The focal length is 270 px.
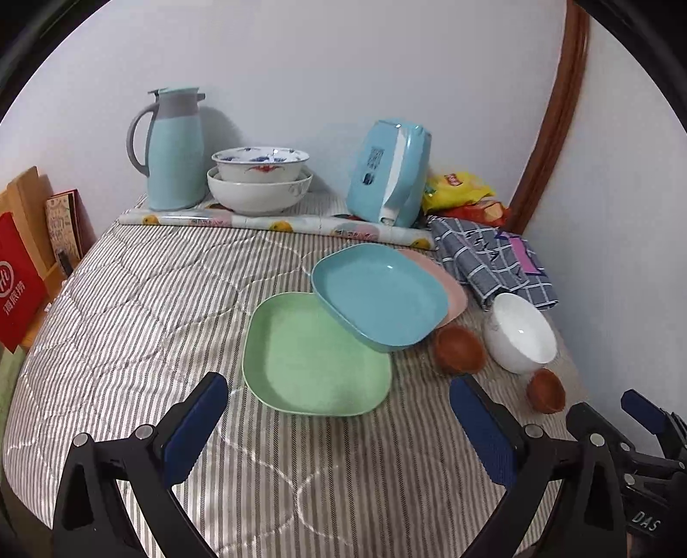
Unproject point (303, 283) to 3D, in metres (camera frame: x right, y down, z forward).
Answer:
(-0.052, 0.006, 0.351)

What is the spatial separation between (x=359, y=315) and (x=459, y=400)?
188 mm

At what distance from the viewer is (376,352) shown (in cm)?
26.7

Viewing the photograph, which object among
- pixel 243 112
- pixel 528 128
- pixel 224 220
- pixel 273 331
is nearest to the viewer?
pixel 273 331

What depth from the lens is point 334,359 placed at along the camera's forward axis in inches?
10.57

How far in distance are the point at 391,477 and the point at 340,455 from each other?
0.169ft

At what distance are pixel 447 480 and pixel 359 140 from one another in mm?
603

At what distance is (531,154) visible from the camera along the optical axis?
544 millimetres

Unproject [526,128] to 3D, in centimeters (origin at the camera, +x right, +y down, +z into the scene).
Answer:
(48.4, -41.3, 50.0)

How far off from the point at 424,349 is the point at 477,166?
0.527 metres

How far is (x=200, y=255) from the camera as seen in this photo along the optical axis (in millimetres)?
355

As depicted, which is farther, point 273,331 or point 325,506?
point 273,331

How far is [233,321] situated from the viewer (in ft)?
0.927

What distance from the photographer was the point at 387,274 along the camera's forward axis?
13.09 inches

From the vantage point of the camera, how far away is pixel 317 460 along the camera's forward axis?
0.190 metres

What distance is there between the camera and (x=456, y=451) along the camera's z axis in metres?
0.211

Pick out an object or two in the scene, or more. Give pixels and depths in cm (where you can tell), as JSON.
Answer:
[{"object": "red bag", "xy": [17, 283]}, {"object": "pink plate", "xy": [452, 293]}, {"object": "white bowl", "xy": [523, 333], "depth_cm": 32.6}, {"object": "checked cloth", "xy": [494, 262], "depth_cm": 43.7}, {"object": "rolled sheet", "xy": [275, 223], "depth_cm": 41.5}, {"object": "thermos jug", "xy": [173, 147], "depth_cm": 35.3}]

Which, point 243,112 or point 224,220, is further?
point 243,112
